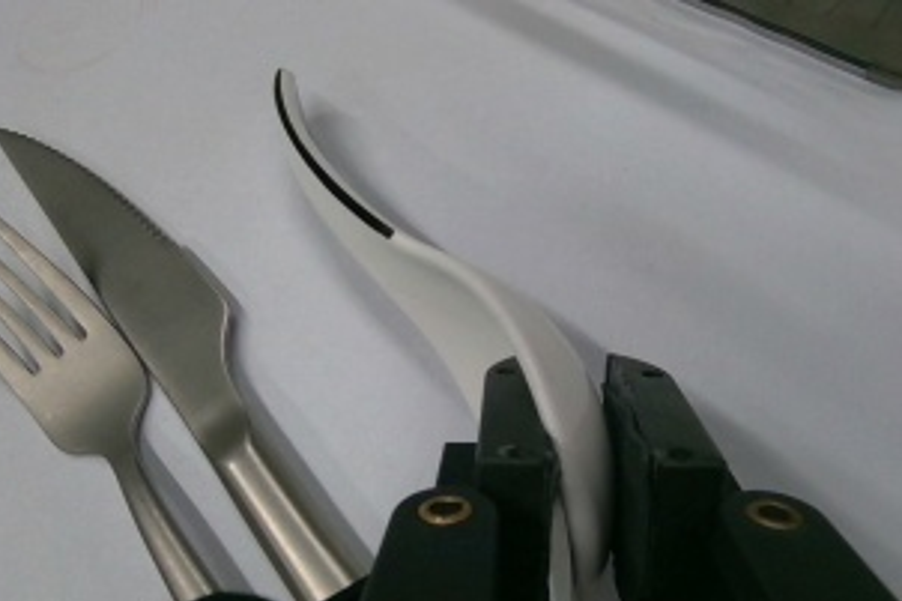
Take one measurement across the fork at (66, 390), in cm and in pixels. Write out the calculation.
Physical span ≈ 2.3 cm
Opposite edges: (35, 417), (125, 343)
Apparent span = √((125 − 35)² + (417 − 343)²) = 117 px
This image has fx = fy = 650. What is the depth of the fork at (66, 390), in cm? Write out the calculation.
Distance = focal length × physical span ÷ apparent span = 650 × 2.3 ÷ 117 = 12.8 cm
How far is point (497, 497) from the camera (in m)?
0.071
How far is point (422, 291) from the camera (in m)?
0.116
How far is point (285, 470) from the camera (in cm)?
12.0
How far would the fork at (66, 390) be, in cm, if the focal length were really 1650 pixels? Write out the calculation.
Distance = focal length × physical span ÷ apparent span = 1650 × 2.3 ÷ 117 = 32.4 cm
